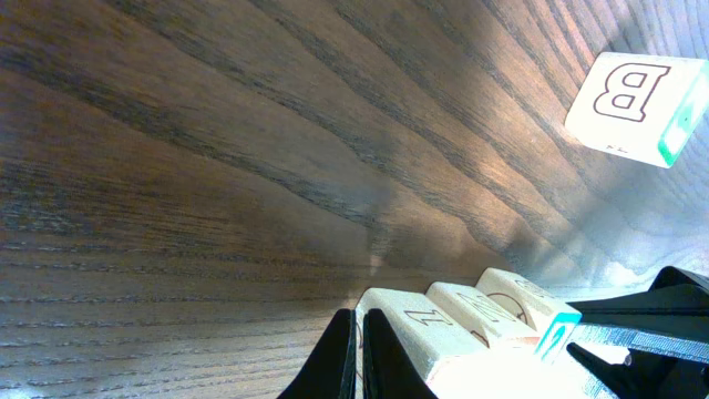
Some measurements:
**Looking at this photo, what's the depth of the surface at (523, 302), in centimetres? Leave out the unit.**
13.4

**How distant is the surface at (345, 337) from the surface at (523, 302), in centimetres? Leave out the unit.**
8.8

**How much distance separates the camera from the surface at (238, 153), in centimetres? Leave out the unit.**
7.0

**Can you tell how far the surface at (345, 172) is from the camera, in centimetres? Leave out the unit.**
8.6

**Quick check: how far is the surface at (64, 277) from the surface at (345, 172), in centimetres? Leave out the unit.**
5.7

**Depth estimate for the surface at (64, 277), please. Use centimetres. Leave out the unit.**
6.1

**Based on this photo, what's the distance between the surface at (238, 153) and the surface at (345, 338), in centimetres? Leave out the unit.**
4.3

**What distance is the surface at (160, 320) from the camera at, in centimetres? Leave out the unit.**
7.4

